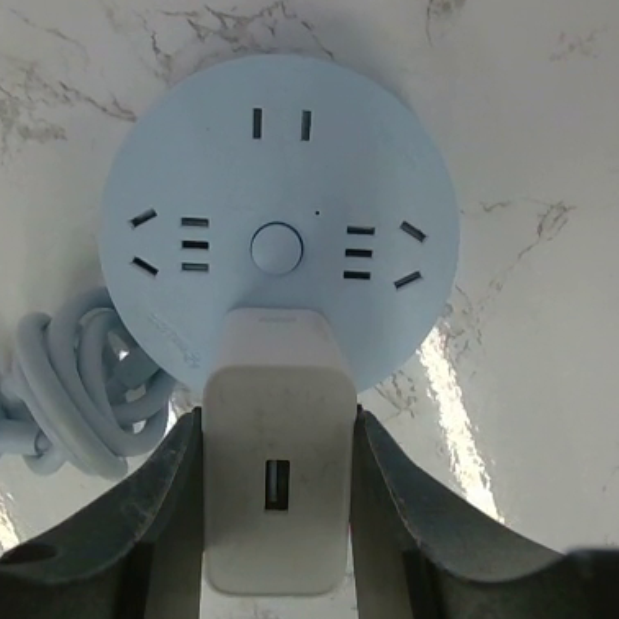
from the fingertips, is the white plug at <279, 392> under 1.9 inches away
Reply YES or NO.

YES

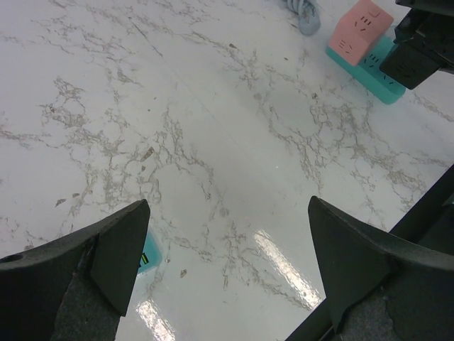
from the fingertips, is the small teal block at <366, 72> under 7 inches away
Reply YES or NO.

NO

